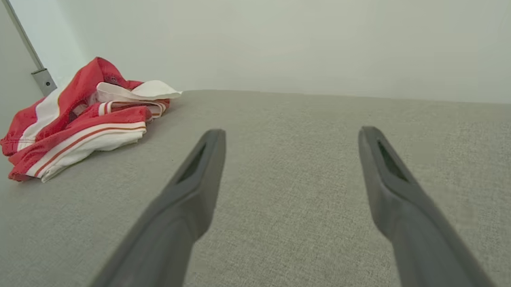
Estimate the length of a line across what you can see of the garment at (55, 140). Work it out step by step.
Actual span ≈ 21.7 cm
Opposite edges: (10, 173), (140, 82)
Apparent span = sqrt((140 - 10)^2 + (173 - 82)^2) = 159 px
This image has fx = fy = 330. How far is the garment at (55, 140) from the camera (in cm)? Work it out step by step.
Distance = focal length * actual span / apparent span = 330 * 21.7 / 159 = 45.0 cm
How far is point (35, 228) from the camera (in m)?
0.33
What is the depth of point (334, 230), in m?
0.24
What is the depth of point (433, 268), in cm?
6.5
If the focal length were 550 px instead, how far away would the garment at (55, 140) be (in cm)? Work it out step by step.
Distance = focal length * actual span / apparent span = 550 * 21.7 / 159 = 75.1 cm
